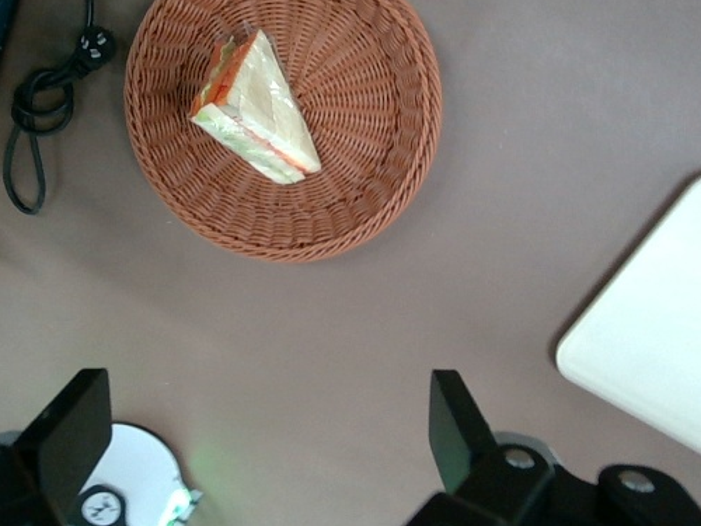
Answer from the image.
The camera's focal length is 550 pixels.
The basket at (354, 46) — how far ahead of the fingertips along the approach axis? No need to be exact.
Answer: ~15 in.
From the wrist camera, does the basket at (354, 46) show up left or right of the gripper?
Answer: Right.
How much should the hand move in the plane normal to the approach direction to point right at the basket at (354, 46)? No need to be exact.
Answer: 2 in to the right, 5 in up.
